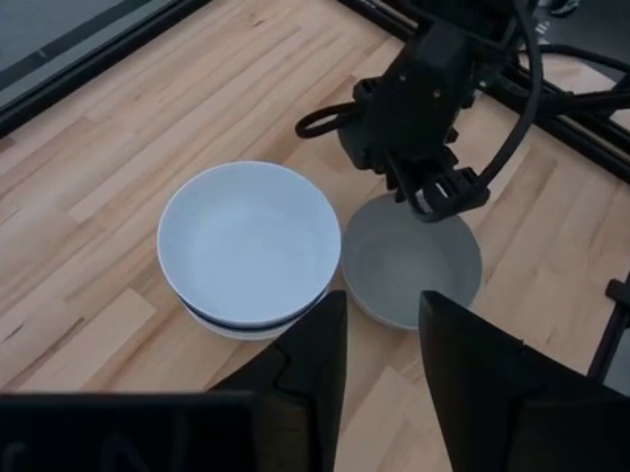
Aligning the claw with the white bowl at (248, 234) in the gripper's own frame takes 0.11 m left and 0.08 m down.
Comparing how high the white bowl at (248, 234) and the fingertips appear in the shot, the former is higher.
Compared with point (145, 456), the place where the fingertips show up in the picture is higher.
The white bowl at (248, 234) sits 0.40 m from the camera.
